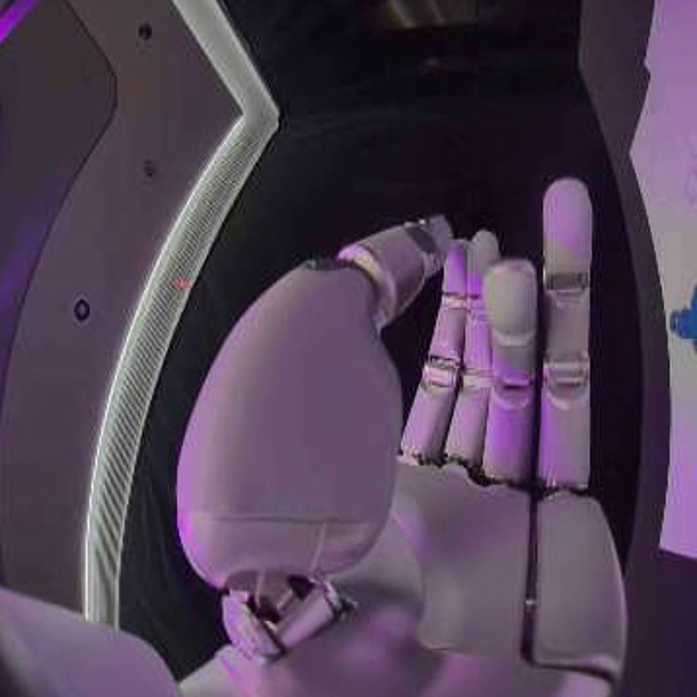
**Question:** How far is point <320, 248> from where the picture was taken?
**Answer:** Its depth is about 0.973 m.

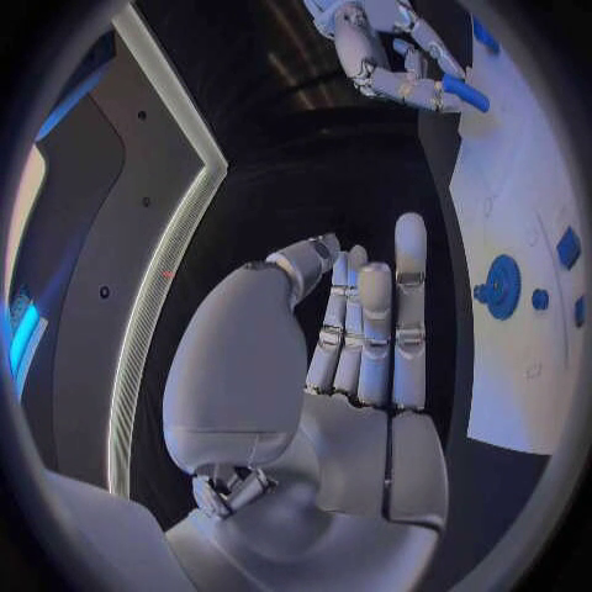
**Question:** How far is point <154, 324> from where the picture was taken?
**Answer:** Its depth is about 1.242 m.

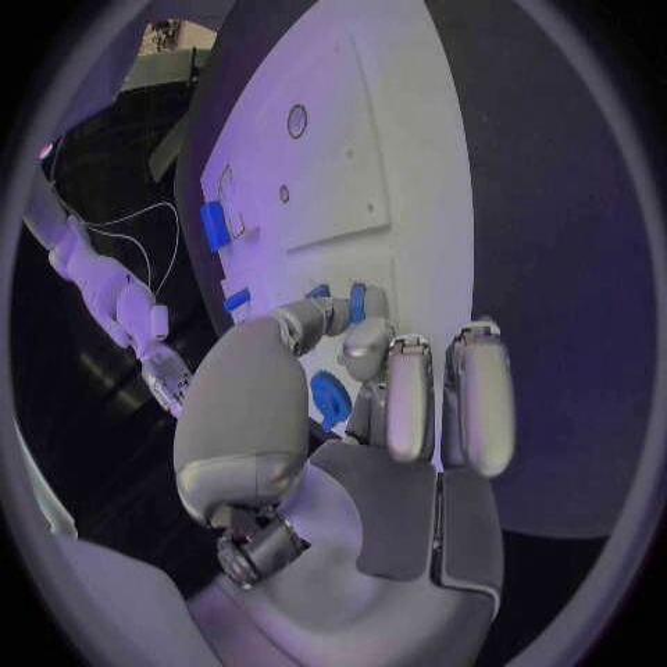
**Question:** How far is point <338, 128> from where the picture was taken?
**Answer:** Its depth is about 0.097 m.

